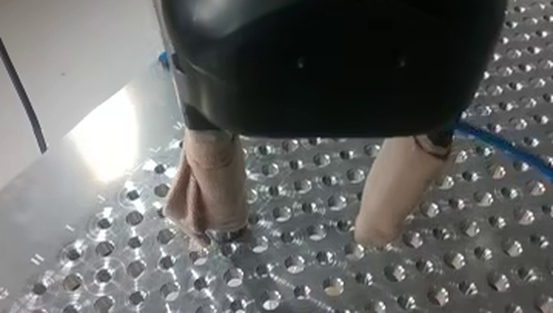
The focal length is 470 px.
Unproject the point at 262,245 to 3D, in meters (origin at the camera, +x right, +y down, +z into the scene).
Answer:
(-0.007, 0.042, 0.220)

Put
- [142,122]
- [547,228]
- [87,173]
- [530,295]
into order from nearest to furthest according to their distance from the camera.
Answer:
[530,295]
[547,228]
[87,173]
[142,122]

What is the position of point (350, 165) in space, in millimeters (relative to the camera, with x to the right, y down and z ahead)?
(39, 5, 248)

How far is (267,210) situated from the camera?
0.231 m

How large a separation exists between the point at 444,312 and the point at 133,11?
4.878 feet

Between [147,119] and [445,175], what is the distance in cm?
16.9

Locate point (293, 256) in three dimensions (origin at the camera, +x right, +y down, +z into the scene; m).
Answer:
(0.008, 0.046, 0.214)

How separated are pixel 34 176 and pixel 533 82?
292 mm

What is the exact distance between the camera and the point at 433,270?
0.208 meters

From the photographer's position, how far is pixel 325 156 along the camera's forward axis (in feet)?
0.827

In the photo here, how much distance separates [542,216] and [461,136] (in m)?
0.059

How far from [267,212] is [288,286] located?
0.133ft

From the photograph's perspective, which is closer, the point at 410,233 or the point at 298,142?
the point at 410,233

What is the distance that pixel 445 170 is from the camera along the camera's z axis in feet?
0.800

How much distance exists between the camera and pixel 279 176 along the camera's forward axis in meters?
0.244

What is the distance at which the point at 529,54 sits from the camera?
0.986 feet

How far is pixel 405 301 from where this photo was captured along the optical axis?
0.655 feet

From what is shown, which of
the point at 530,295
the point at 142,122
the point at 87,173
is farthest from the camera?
the point at 142,122

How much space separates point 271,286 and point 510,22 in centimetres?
24.9

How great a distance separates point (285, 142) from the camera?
0.258m

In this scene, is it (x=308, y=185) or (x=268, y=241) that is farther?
(x=308, y=185)

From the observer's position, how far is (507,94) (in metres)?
0.278

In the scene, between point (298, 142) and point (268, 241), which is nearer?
point (268, 241)
